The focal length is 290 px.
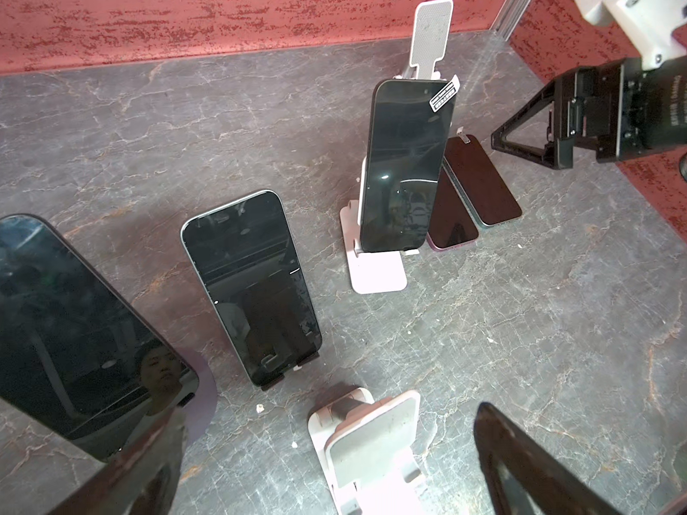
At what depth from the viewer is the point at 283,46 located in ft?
1.708

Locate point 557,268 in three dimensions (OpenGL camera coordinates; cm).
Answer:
(28.2, -1.3, -39.7)

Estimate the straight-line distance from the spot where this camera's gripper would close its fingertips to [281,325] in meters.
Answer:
0.149

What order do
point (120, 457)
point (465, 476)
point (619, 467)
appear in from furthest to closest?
point (619, 467) → point (465, 476) → point (120, 457)

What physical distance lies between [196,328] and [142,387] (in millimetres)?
102

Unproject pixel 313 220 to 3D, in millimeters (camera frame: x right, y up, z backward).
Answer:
(-39, 44, -362)

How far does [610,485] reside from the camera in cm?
29.6

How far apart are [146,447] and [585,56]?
31.89 inches

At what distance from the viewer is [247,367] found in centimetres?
23.0

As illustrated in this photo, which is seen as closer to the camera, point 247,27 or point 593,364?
point 593,364

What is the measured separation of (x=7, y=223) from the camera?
13.7 centimetres

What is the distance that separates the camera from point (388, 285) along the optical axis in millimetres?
336

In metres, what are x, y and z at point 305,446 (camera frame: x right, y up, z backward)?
(-0.036, -0.160, -0.262)

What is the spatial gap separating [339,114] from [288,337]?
1.128ft

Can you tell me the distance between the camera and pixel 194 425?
25.1 cm

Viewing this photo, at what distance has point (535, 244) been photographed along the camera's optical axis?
1.338ft

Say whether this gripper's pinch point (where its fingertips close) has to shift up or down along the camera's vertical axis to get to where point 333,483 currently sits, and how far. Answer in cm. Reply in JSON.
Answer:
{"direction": "down", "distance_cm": 8.5}

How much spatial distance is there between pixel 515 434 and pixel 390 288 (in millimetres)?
255

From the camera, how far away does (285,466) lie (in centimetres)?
25.3

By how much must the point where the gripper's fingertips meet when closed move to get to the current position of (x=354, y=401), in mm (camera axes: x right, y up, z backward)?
(12, -60, -141)

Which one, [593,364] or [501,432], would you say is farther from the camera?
[593,364]

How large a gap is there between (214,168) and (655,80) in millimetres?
417

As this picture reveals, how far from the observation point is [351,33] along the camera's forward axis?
55.1 cm

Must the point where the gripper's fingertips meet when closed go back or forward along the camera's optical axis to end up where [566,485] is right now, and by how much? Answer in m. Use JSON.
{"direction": "back", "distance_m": 0.030}

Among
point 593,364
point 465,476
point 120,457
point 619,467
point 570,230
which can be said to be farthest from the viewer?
point 570,230

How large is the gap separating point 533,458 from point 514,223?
405 mm

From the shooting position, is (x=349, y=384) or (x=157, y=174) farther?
(x=157, y=174)
